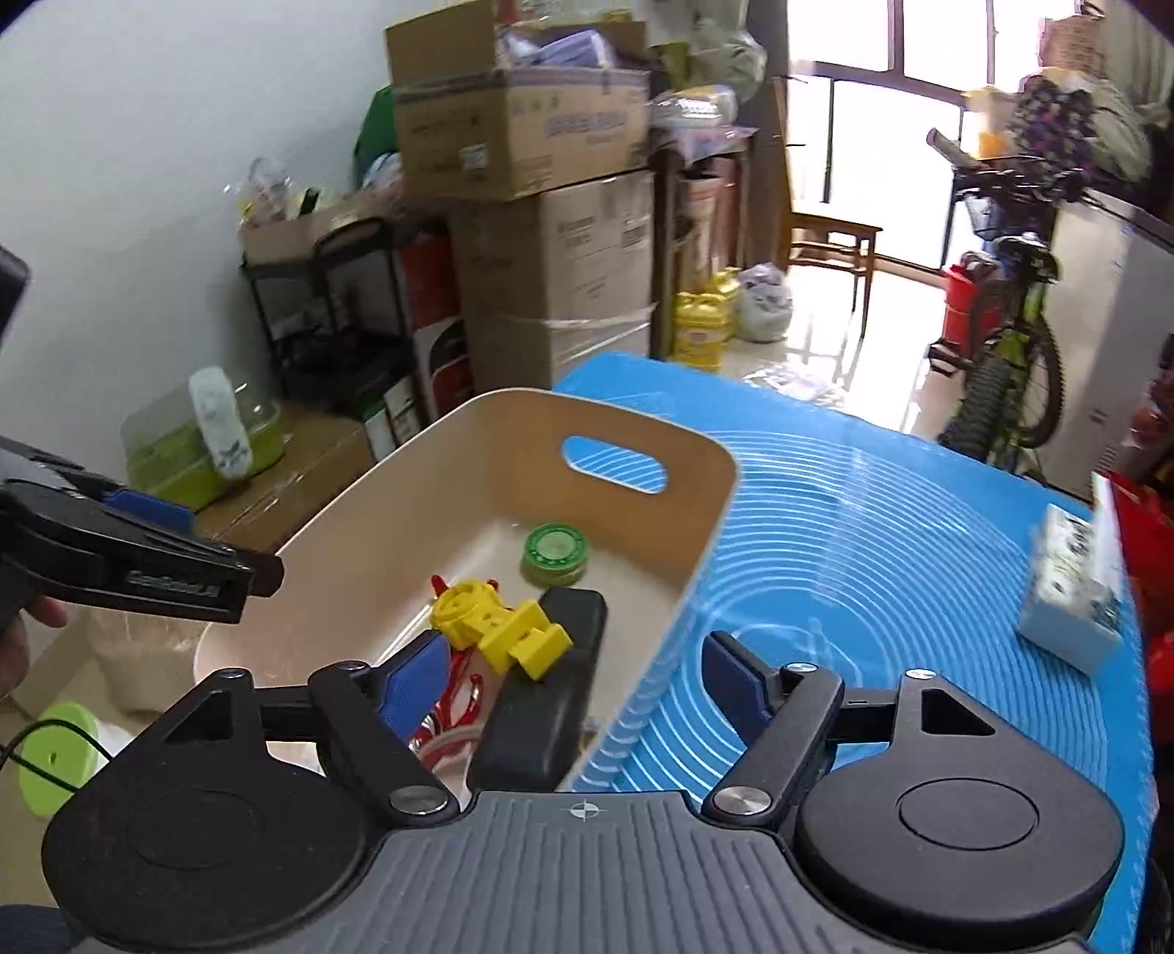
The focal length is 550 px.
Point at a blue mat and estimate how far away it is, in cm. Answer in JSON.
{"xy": [881, 551], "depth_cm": 41.3}
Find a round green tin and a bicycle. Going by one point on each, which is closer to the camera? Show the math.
Round green tin: at (556, 555), depth ≈ 40.0 cm
Bicycle: at (1013, 353), depth ≈ 74.5 cm
Compare the depths: 40.0 < 74.5
Answer: round green tin
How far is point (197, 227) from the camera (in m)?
0.840
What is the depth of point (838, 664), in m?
0.340
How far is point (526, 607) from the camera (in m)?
0.302
